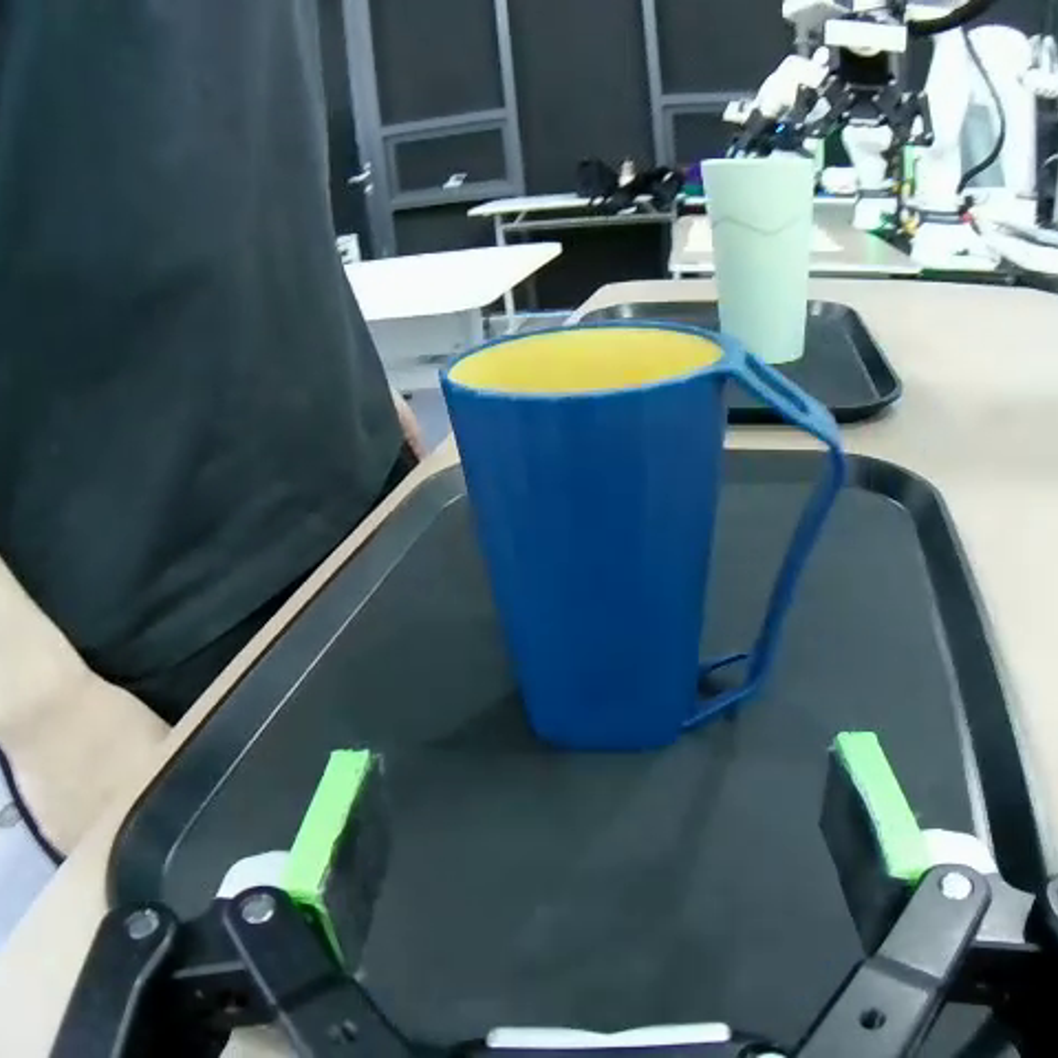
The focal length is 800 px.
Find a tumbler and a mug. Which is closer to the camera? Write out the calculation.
Tumbler: pixel (759, 254), depth ≈ 56.3 cm
Mug: pixel (609, 530), depth ≈ 19.5 cm
Depths: 19.5 < 56.3
Closer to the camera: mug
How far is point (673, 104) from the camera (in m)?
4.245
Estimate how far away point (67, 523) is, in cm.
30.2
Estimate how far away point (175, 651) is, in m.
0.354
